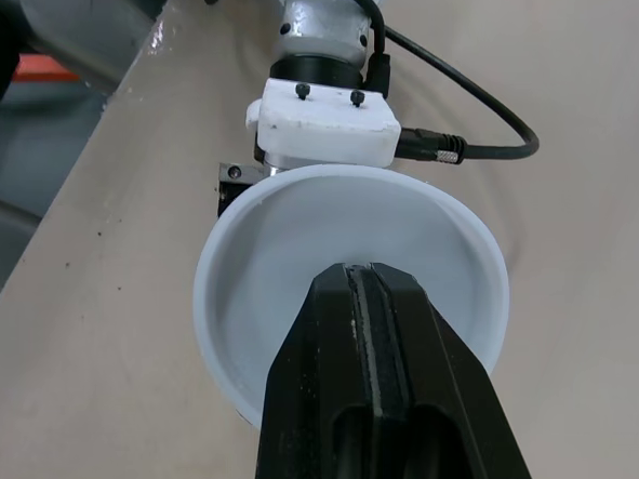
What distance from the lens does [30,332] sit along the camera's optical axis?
224 mm

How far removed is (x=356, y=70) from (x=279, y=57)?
0.038 meters

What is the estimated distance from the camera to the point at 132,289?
233 mm

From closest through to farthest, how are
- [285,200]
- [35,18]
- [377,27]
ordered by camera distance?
1. [285,200]
2. [377,27]
3. [35,18]

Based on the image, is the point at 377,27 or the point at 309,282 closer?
the point at 309,282

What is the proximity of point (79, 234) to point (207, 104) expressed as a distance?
10.3 centimetres

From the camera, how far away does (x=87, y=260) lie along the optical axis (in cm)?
23.2

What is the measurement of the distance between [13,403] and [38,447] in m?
0.026

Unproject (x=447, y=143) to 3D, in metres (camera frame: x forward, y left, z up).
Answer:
(0.153, -0.047, 0.035)

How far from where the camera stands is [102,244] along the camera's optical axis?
0.234m

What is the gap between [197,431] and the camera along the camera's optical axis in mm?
228

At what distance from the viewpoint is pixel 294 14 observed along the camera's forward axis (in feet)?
0.630

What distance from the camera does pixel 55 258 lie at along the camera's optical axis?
230 millimetres

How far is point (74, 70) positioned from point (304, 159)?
0.375 m

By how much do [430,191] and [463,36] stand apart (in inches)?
9.10

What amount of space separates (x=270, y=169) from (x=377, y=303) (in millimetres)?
88

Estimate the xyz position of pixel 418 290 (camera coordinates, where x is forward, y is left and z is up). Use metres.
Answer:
(0.084, -0.020, -0.010)

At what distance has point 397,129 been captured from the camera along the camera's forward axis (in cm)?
14.1

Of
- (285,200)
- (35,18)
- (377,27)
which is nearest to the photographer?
(285,200)

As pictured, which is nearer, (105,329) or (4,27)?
(105,329)

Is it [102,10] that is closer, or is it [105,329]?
[105,329]

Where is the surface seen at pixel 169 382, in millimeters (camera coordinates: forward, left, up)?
(229, 81, -77)

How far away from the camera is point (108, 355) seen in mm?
227
